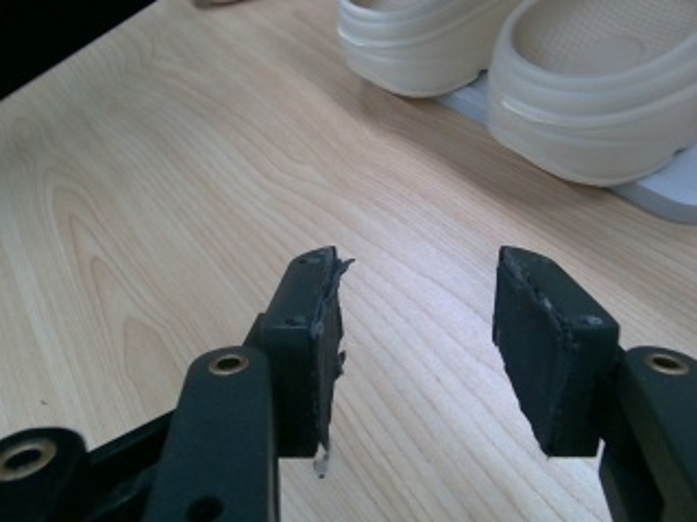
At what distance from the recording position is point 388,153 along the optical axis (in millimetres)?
267

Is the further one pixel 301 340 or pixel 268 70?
pixel 268 70

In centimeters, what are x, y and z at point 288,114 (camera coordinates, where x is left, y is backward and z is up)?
(3.9, -31.4, 9.7)

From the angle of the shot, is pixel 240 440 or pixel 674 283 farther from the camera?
pixel 674 283

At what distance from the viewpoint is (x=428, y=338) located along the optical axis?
0.202 m

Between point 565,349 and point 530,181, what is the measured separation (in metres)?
0.176

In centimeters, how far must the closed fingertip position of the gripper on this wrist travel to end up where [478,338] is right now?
9.5

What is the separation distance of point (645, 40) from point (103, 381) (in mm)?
302

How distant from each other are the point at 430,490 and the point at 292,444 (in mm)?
114

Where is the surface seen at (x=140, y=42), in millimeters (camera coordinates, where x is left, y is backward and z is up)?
(184, -431, 194)

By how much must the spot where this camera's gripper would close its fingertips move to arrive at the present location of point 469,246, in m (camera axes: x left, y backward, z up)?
(-0.041, -0.108, 0.013)

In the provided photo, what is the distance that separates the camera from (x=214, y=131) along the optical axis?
1.075ft

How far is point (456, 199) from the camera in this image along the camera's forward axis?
0.237 meters

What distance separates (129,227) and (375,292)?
17.0 cm

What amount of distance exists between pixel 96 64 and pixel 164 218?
232mm

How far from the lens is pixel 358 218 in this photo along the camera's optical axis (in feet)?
0.816

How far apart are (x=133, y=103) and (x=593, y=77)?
336mm

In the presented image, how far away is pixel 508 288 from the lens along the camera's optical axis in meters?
0.095

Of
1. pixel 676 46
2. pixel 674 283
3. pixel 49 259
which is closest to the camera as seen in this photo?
pixel 676 46

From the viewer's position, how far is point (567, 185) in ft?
0.726

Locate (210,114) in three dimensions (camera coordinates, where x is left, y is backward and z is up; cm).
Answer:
(9.7, -33.9, 10.3)

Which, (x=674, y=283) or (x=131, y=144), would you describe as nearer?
(x=674, y=283)

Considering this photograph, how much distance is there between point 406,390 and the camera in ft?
0.632

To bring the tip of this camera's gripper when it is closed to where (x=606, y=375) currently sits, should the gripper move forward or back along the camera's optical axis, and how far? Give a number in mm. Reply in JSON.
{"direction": "back", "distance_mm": 41}

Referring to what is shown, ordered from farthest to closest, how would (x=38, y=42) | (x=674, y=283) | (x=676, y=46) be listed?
1. (x=38, y=42)
2. (x=674, y=283)
3. (x=676, y=46)

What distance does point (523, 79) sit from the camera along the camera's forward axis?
0.180 meters

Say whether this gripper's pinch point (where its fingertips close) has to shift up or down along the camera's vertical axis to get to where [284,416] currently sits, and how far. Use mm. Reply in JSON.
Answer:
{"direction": "down", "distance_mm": 18}
